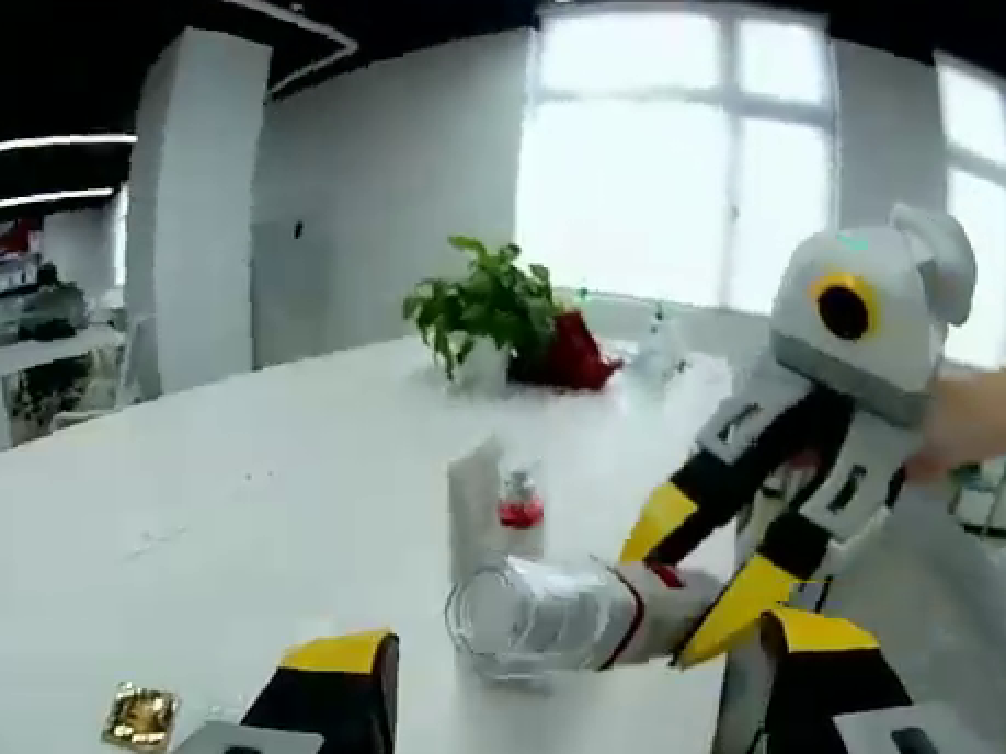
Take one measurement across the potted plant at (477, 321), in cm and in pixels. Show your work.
Real span ≈ 31.2 cm
Edges: (443, 368), (521, 263)
Span in pixels = √((521 − 443)² + (368 − 263)²) = 131 px
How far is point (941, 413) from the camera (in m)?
0.160
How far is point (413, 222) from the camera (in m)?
2.680
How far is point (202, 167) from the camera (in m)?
1.898
